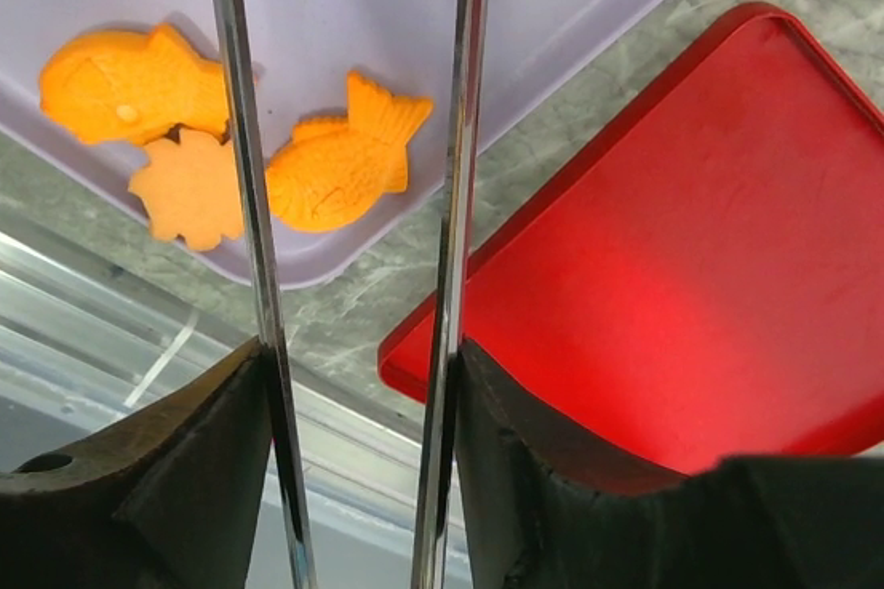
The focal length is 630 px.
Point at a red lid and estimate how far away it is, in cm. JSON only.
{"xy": [683, 292], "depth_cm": 26.3}
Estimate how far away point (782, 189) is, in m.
0.234
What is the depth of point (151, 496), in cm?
7.3
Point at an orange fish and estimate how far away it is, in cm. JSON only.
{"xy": [114, 84], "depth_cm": 18.3}
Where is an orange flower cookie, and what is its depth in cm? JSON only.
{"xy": [186, 188], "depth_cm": 20.6}
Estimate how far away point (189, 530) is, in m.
0.087
